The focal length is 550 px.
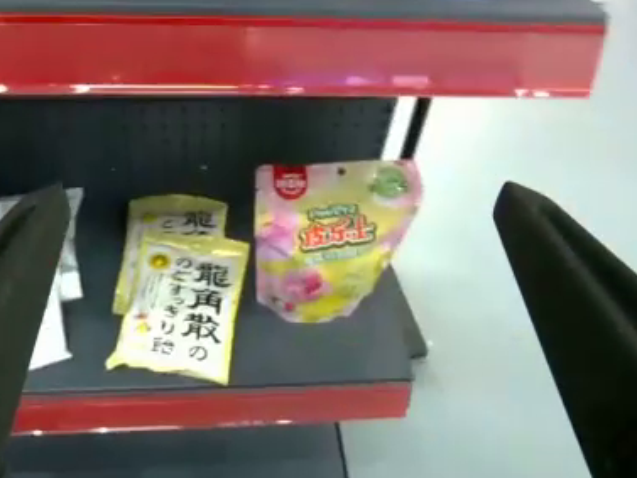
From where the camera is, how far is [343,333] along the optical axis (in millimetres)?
683

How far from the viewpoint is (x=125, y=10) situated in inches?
10.61

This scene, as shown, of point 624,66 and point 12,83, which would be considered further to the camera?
point 624,66

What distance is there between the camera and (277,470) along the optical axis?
969 millimetres

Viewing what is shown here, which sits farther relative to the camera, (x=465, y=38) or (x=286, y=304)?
(x=286, y=304)

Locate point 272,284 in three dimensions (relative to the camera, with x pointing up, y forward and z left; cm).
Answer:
(-5.3, 64.1, 5.2)

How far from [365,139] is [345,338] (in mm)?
268

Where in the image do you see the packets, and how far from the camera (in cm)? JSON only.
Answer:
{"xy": [179, 289], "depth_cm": 64.6}

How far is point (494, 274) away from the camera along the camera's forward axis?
1510 millimetres

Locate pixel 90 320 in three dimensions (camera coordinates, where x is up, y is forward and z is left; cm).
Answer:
(-9.5, 62.1, 26.3)

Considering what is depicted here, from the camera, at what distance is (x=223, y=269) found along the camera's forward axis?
2.252ft

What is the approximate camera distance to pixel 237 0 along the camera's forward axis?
28.9 centimetres

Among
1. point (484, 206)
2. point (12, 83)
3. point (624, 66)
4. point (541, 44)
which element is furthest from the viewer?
point (624, 66)

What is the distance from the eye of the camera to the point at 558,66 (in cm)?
33.3

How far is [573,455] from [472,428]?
0.664 ft

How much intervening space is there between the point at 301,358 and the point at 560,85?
0.412 m

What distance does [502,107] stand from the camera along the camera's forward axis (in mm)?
1973

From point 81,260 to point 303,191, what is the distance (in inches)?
12.55
